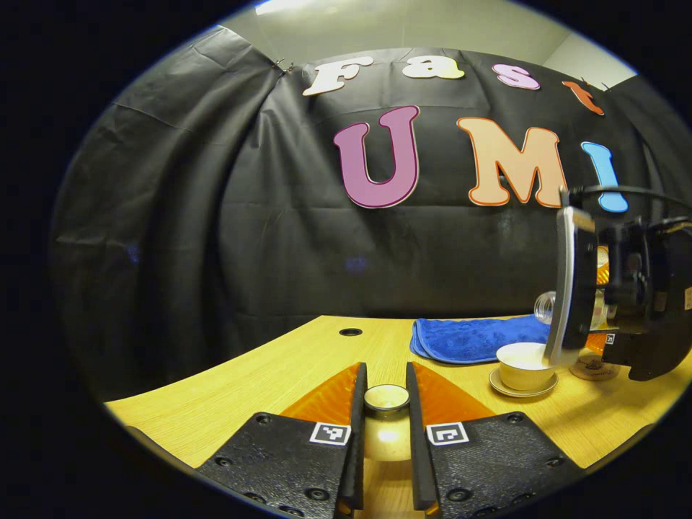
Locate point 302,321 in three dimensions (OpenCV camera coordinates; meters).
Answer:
(-0.136, 0.207, 0.664)

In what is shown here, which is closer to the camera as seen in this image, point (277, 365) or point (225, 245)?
point (277, 365)

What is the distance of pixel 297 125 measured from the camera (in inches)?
26.54

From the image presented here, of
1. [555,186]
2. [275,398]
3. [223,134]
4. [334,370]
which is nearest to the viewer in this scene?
[275,398]

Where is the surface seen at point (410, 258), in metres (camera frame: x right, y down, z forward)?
(0.169, -0.003, 0.587)

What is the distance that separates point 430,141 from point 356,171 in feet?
0.766

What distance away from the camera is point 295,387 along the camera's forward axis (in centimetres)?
24.9

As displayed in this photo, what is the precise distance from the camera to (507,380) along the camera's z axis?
0.172 m

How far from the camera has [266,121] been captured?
62.2 cm

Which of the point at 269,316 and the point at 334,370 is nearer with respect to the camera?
the point at 334,370

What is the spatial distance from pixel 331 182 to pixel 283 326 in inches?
19.66

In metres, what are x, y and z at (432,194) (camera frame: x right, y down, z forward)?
(0.219, -0.195, 0.543)

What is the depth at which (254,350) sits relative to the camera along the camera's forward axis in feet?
1.209

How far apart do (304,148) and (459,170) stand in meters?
0.483

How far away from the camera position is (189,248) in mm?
490

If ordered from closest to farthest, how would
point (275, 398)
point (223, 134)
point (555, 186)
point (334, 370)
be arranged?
point (275, 398), point (334, 370), point (555, 186), point (223, 134)

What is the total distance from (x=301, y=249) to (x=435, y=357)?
489 mm

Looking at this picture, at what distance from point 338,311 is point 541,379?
570 millimetres

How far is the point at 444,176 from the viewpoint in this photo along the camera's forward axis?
0.528 metres

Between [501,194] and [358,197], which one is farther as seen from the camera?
[358,197]

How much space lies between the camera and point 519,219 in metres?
0.461

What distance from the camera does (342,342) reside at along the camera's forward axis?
435 millimetres

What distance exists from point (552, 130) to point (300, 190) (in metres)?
0.835
